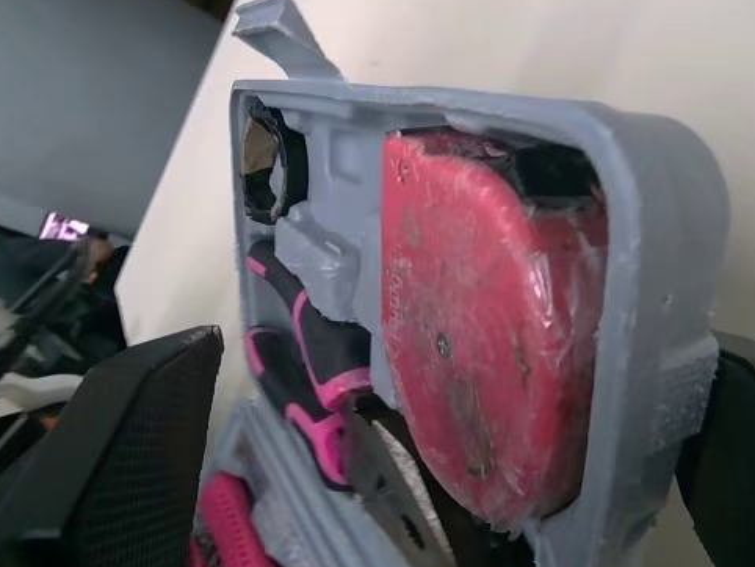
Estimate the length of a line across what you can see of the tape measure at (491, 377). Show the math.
Physical size ~ 5.3 cm
Edges: (490, 522), (495, 146)
Size in the image = sqrt((495 - 490)**2 + (522 - 146)**2) = 376 px
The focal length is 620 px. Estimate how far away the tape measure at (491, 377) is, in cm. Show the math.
Depth = focal length * physical size / size in the image = 620 * 5.3 / 376 = 8.7 cm
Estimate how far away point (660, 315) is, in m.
0.066
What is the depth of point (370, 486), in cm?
12.9
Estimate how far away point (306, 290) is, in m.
0.162
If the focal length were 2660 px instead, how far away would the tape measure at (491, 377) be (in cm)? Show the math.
Depth = focal length * physical size / size in the image = 2660 * 5.3 / 376 = 37.5 cm
